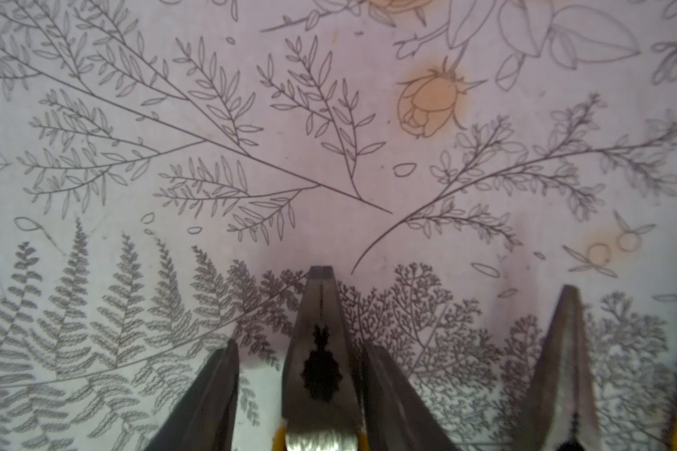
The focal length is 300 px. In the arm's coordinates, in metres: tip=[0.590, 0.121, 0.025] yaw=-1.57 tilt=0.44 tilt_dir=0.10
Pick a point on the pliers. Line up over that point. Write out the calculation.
Pliers: pixel (356, 417)
Going straight down, the gripper lands at: (298, 356)
Gap right in the image ≈ 0.017 m
Gap up in the image ≈ -0.008 m
Image right, in the arm's axes = (cos(yaw), sin(yaw)) = (cos(-1.57), sin(-1.57)) = (0.001, -1.000)
Image up, in the arm's axes = (-sin(yaw), cos(yaw)) = (1.000, 0.001)
Move = gap right × image right + gap up × image up = 0.017 × (0.001, -1.000) + (-0.008) × (1.000, 0.001) = (-0.008, -0.017) m
Goal = tip + move = (0.590, 0.121) + (-0.008, -0.017) = (0.582, 0.104) m
Length of the move = √((-0.008)² + (-0.017)²) = 0.019 m
Lined up before moving (within 0.02 m)? 0.019 < 0.02, so yes
